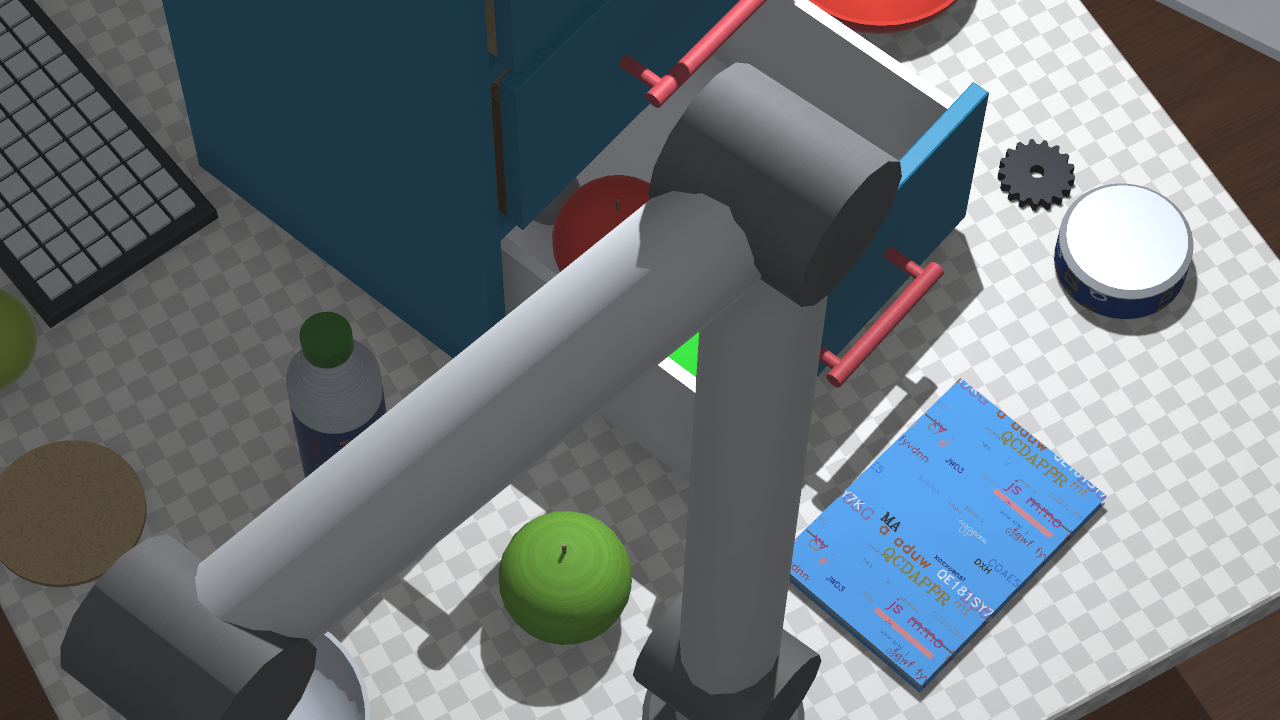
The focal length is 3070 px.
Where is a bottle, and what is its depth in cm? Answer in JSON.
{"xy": [331, 389], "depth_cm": 177.0}
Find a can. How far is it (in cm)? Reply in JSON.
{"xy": [1123, 251], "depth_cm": 194.1}
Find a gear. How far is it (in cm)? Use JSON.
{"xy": [1031, 186], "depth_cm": 199.4}
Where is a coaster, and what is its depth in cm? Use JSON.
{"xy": [68, 513], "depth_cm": 188.3}
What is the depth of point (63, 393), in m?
1.93
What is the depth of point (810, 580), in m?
1.86
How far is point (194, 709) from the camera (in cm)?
124.4
